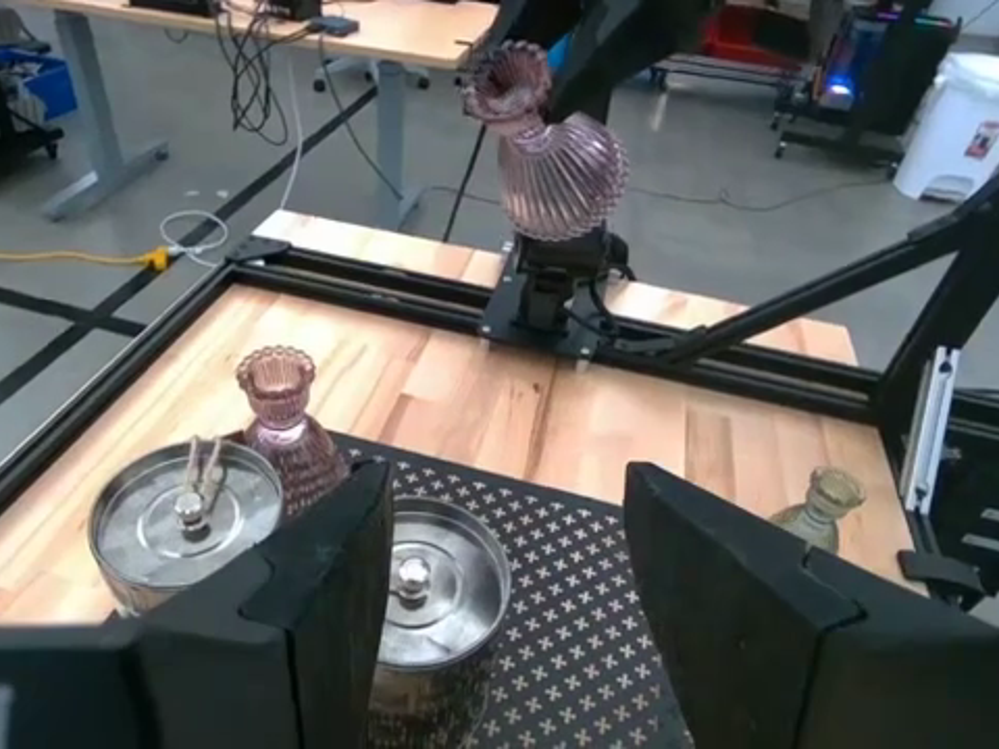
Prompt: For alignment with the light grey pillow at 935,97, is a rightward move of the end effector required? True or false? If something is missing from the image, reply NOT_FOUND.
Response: NOT_FOUND

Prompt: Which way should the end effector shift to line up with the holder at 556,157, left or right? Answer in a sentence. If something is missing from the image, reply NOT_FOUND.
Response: Relative to the end effector, the holder at 556,157 falls on the right.

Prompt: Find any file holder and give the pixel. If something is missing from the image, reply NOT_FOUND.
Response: NOT_FOUND

